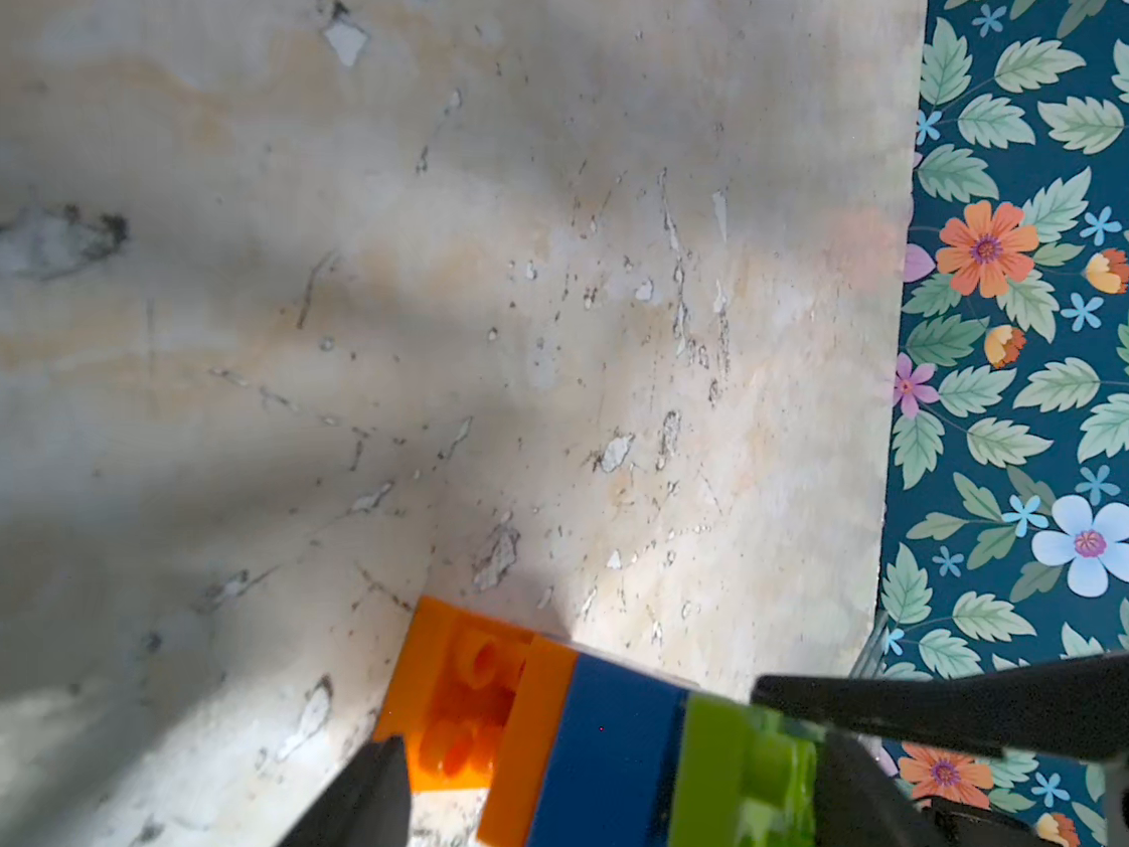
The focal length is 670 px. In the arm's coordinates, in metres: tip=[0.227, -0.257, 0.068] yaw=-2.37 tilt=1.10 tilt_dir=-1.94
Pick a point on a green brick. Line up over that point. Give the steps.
Green brick: at (734, 837)
Where the gripper would land: (352, 673)
Error right in the picture: about 0.006 m
Error up in the picture: about -0.008 m
Picture right, in the arm's axes = (cos(yaw), sin(yaw)) = (cos(-2.37), sin(-2.37)) = (-0.717, -0.697)
Picture up, in the arm's axes = (-sin(yaw), cos(yaw)) = (0.697, -0.717)
Move = error right * picture right + error up * picture up = 0.006 * (-0.717, -0.697) + (-0.008) * (0.697, -0.717) = (-0.010, 0.002) m
Target = tip + move = (0.227, -0.257) + (-0.010, 0.002) = (0.217, -0.255) m
Length of the move = sqrt((-0.010)^2 + 0.002^2) = 0.010 m
Lined up already (within 0.02 m)? 0.010 < 0.02, so yes
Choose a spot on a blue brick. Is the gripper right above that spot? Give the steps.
Blue brick: at (598, 787)
Where the gripper would land: (352, 673)
Error right in the picture: about 0.005 m
Error up in the picture: about -0.008 m
Picture right, in the arm's axes = (cos(yaw), sin(yaw)) = (cos(-2.37), sin(-2.37)) = (-0.717, -0.697)
Picture up, in the arm's axes = (-sin(yaw), cos(yaw)) = (0.697, -0.717)
Move = error right * picture right + error up * picture up = 0.005 * (-0.717, -0.697) + (-0.008) * (0.697, -0.717) = (-0.009, 0.002) m
Target = tip + move = (0.227, -0.257) + (-0.009, 0.002) = (0.218, -0.255) m
Length of the move = sqrt((-0.009)^2 + 0.002^2) = 0.009 m
Lined up (within 0.02 m)? 0.009 < 0.02, so yes
